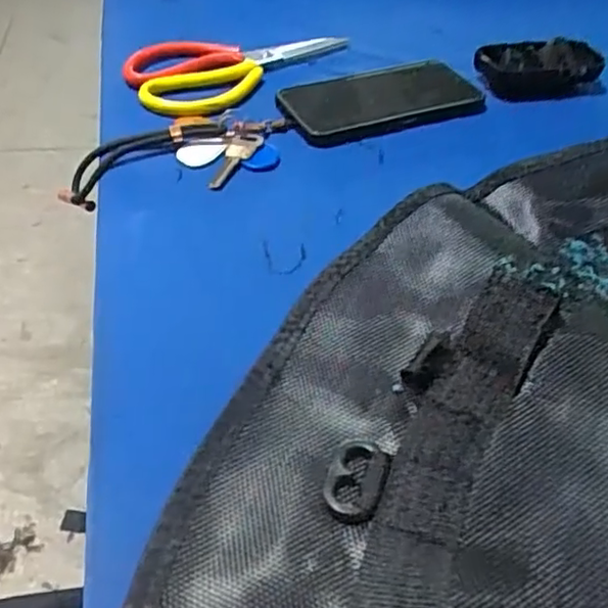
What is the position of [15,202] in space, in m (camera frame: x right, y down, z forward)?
(-0.702, -0.246, 1.566)

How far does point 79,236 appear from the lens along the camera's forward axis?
1.494 m

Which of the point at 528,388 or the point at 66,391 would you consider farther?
the point at 66,391

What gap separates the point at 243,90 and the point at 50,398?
0.844 m

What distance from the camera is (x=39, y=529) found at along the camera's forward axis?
41.03 inches

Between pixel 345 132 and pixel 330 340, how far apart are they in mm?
216

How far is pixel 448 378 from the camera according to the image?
0.342m

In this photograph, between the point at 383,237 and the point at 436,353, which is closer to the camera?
the point at 436,353

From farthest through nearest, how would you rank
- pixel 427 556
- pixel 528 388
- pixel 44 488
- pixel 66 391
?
pixel 66 391 → pixel 44 488 → pixel 528 388 → pixel 427 556

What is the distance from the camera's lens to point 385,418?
333 millimetres

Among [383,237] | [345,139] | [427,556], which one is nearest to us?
[427,556]

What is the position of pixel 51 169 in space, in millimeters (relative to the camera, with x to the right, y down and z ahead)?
(-693, -370, 1765)

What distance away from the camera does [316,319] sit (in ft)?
1.236

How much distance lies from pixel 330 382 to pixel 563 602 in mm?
142

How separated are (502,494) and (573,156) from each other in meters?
0.284

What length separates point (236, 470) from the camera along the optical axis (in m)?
0.307

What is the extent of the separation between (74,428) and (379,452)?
3.143ft

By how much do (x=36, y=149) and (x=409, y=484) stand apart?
177.7 cm

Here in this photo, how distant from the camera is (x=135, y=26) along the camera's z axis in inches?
32.38

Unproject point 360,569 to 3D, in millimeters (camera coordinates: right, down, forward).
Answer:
(23, 111, 279)

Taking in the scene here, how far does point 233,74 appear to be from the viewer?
0.555 m

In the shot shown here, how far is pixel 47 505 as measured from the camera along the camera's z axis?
106.4 centimetres

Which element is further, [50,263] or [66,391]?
[50,263]
